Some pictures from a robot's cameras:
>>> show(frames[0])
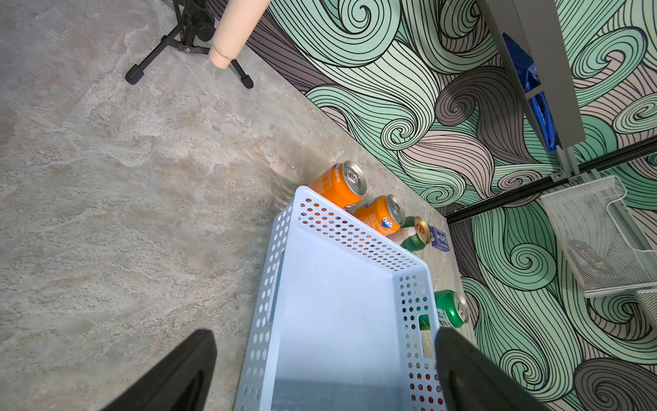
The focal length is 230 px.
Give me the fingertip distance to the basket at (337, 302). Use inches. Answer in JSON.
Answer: {"estimate_in": 11.9}
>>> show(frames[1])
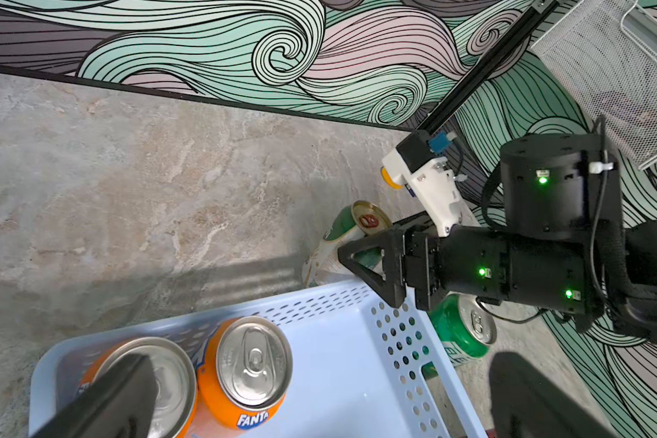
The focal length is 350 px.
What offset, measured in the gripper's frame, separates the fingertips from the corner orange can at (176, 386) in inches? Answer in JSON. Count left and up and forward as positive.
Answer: {"left_in": 3.2, "up_in": -4.1, "forward_in": 2.5}
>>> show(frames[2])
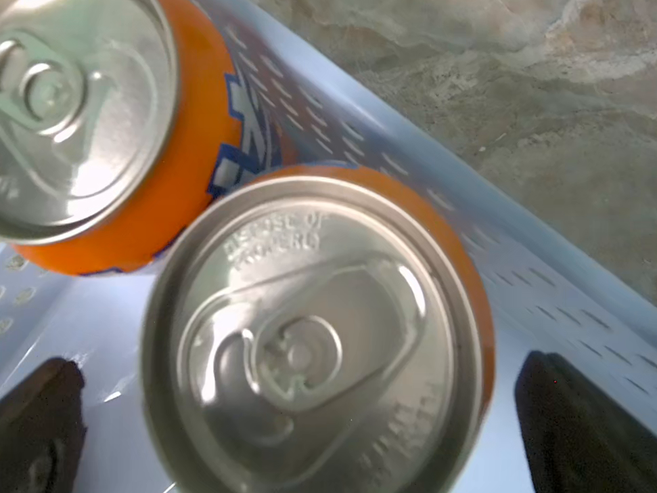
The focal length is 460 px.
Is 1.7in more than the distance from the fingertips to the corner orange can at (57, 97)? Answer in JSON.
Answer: {"estimate": false}
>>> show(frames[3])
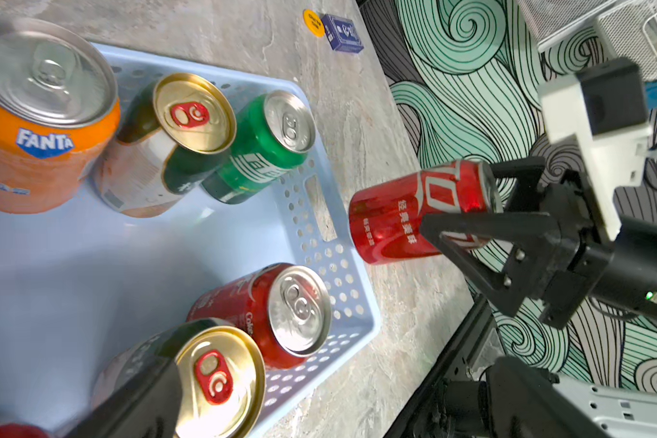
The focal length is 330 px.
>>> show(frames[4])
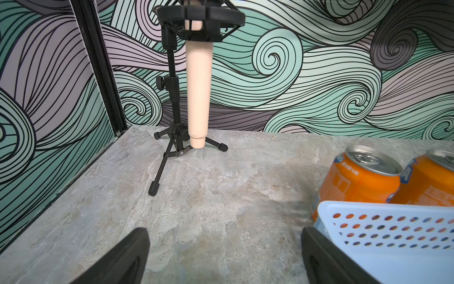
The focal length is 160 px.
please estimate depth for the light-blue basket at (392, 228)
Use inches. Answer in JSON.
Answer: {"estimate_in": 7.3}
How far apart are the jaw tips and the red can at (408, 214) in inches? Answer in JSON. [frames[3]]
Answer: {"estimate_in": 6.6}
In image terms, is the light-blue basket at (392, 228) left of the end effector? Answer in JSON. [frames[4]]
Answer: {"estimate": false}
